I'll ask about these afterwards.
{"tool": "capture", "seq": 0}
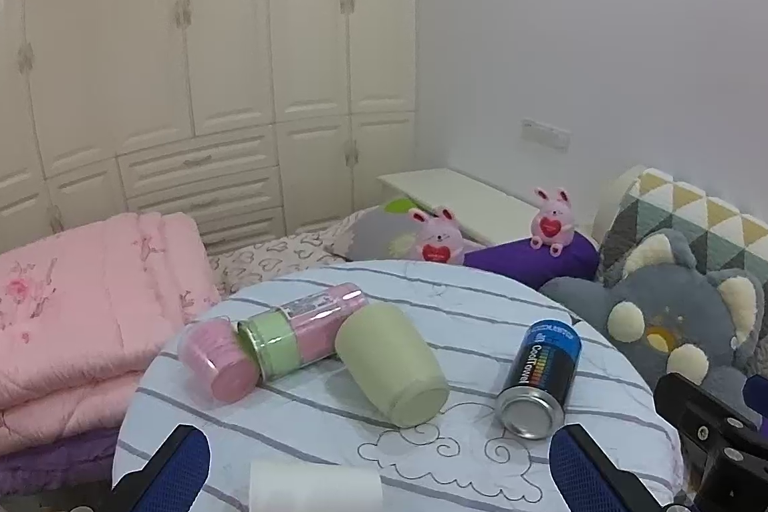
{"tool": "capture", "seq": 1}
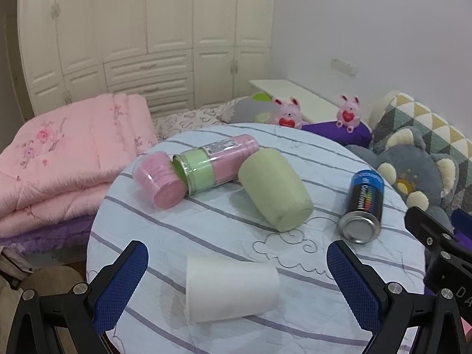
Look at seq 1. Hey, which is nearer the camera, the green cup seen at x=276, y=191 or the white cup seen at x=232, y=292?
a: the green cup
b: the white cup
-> b: the white cup
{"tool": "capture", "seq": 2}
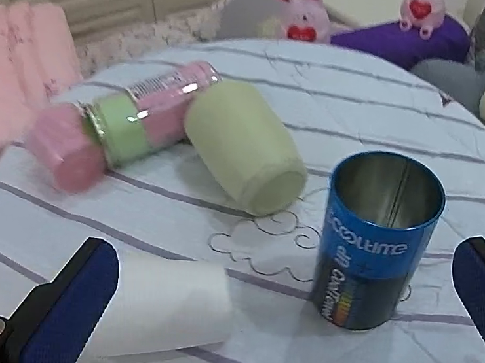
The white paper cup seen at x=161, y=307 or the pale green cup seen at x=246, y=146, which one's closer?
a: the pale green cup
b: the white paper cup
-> b: the white paper cup
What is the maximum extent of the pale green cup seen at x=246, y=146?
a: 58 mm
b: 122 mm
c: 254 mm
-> b: 122 mm
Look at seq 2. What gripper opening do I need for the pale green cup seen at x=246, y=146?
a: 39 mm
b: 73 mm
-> b: 73 mm
